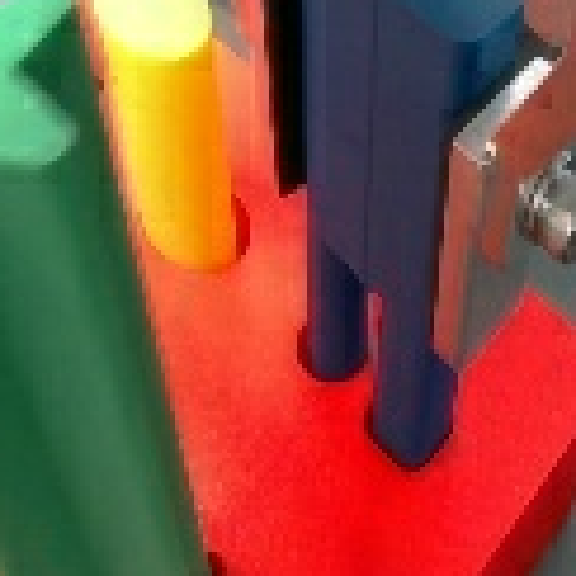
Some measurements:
The point at (380, 545) or the point at (531, 195), which one's closer?
the point at (531, 195)
The point at (446, 474) or the point at (469, 59), which one's closer?
the point at (469, 59)
Find the depth of the point at (285, 516).
about 16.5 centimeters
